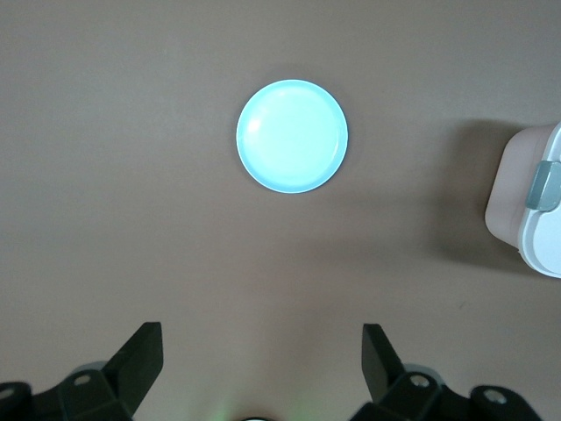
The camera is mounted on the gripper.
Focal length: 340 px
For pixel [380, 324] versus the box near [531, 202], closer to the camera is the box near [531, 202].
From the look of it, the light blue plate near [292, 135] is 0.58 metres from the camera.
Looking through the camera, pixel [543, 324] is about 0.65 metres away.
The distance between the lens and pixel [58, 89] is 0.57 metres.
The image puts pixel [227, 46] at a depth of 0.56 metres.
A string stretched from the box near [531, 202] to the light blue plate near [292, 135] would measure 0.36 metres.
